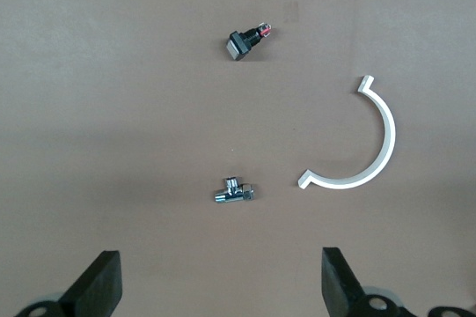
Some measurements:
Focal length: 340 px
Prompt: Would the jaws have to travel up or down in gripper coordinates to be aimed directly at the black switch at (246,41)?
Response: up

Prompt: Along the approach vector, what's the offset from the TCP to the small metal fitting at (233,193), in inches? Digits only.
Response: 14.0

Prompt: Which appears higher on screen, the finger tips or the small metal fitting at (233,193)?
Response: The small metal fitting at (233,193)

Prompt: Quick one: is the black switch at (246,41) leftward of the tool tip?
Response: Nope

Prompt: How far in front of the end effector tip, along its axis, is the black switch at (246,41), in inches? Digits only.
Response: 12.8

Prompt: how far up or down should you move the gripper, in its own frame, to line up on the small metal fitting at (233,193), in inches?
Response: 2.7 down

